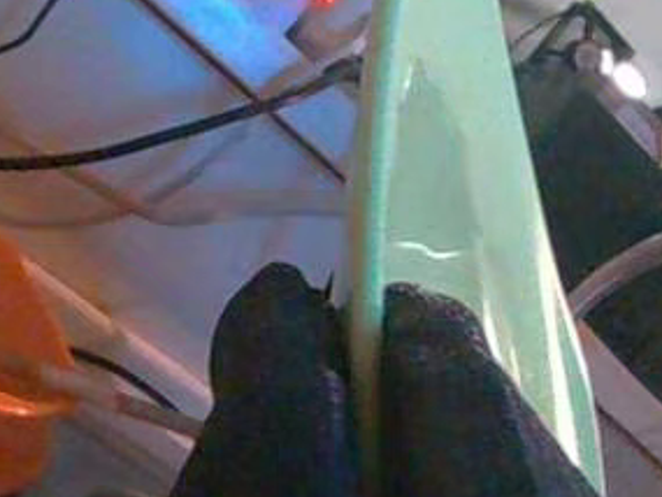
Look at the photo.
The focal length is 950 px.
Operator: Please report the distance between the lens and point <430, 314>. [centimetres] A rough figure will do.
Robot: The camera is 9 centimetres from point <430, 314>.
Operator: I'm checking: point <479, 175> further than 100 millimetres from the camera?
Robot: yes
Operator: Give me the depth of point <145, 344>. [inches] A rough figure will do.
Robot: That's 23 inches.
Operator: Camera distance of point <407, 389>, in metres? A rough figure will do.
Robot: The depth is 0.08 metres.
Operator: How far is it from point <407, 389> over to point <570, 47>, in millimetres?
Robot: I'd say 848 millimetres.
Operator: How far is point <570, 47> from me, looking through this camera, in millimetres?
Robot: I'd say 875 millimetres.
